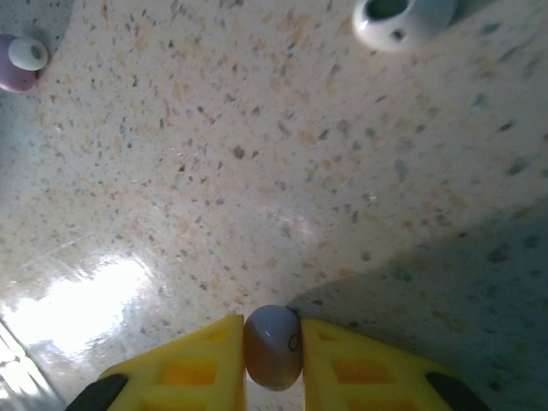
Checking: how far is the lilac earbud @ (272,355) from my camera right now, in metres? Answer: 0.085 m.
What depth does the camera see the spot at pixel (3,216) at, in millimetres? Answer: 202 mm.
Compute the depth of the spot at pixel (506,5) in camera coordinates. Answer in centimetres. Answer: 5.7 cm.
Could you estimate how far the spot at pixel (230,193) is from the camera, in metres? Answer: 0.099 m.
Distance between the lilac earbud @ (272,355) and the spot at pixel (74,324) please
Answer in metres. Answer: 0.140 m.
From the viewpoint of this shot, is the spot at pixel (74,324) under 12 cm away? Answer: No.
